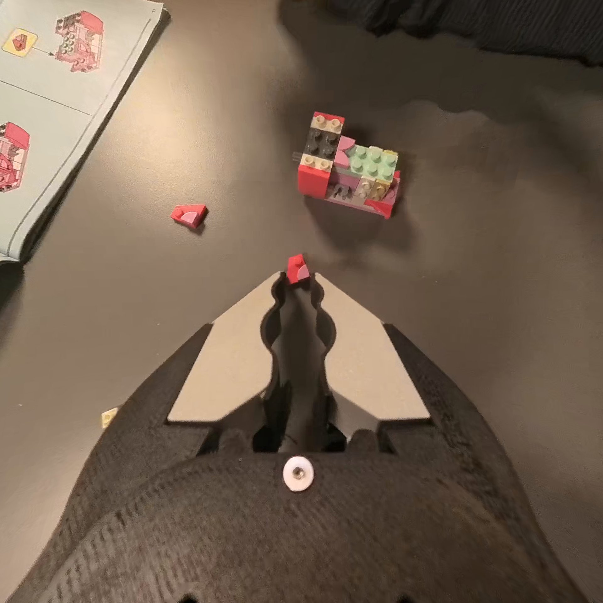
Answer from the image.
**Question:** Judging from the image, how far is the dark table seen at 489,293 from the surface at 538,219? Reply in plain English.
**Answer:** As the crow flies, the dark table seen at 489,293 to the surface at 538,219 is 0.064 meters.

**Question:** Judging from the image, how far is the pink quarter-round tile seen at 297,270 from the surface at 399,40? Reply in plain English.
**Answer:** As the crow flies, the pink quarter-round tile seen at 297,270 to the surface at 399,40 is 0.190 meters.

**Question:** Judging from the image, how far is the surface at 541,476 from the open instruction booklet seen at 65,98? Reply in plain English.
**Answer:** As the crow flies, the surface at 541,476 to the open instruction booklet seen at 65,98 is 0.372 meters.

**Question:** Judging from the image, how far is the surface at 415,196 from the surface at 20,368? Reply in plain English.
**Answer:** As the crow flies, the surface at 415,196 to the surface at 20,368 is 0.256 meters.

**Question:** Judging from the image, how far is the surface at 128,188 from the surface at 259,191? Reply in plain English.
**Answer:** As the crow flies, the surface at 128,188 to the surface at 259,191 is 0.082 meters.

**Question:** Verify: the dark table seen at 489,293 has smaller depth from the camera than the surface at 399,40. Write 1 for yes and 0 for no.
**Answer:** 1

